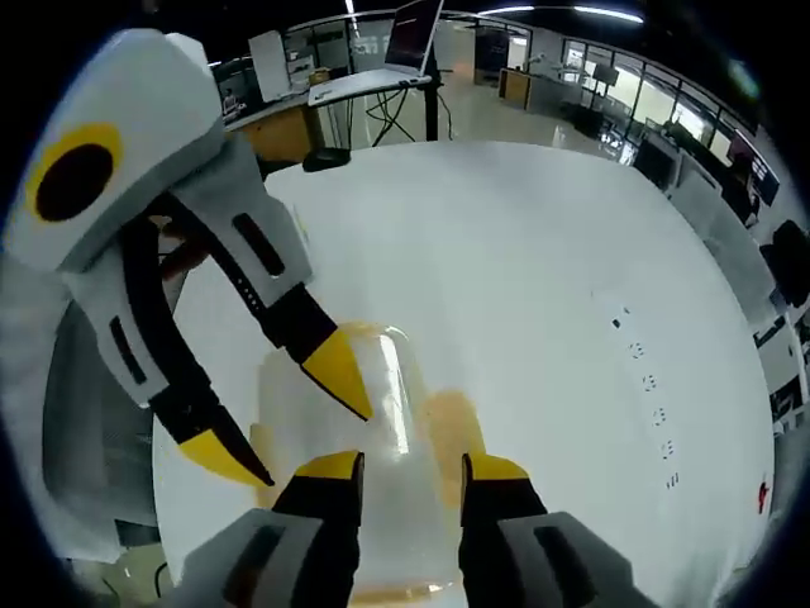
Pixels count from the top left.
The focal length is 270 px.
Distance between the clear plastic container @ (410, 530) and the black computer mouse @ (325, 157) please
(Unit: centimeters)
57.7 centimeters

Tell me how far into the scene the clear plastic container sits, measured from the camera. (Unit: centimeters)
16.4 centimeters

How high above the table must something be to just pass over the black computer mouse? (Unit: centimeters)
2.9 centimeters

